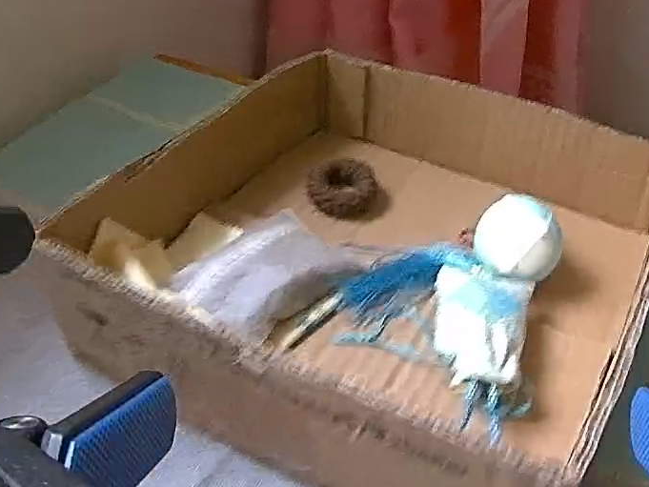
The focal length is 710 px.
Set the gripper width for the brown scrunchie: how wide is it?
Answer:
Somewhere near 43 millimetres.
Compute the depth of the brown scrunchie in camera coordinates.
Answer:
Approximately 434 millimetres.
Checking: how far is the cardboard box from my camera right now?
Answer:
Close to 241 millimetres.
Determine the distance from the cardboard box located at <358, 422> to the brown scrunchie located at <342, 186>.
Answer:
Around 215 millimetres, point to point.
